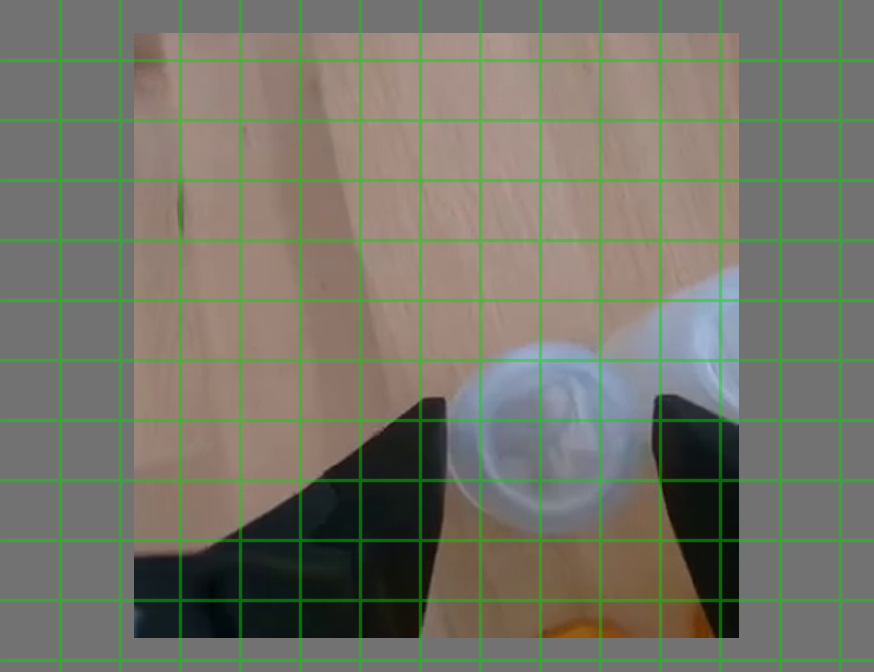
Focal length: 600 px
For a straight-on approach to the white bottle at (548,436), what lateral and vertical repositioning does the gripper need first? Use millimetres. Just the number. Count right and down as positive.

(0, 10)

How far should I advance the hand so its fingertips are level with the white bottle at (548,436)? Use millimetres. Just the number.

14

